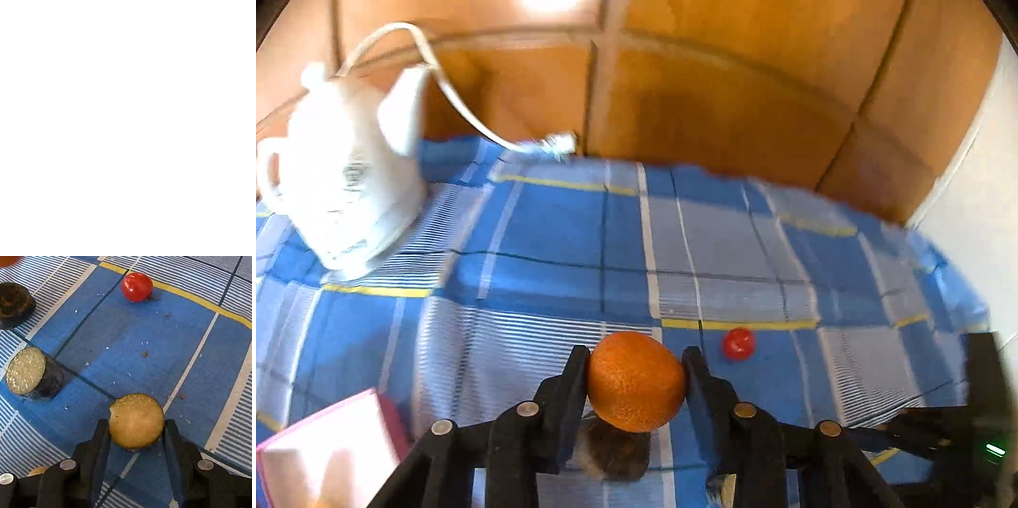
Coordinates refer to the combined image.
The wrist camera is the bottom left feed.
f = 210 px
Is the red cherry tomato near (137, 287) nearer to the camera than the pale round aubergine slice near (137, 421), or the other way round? pale round aubergine slice
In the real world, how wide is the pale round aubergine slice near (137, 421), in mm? 31
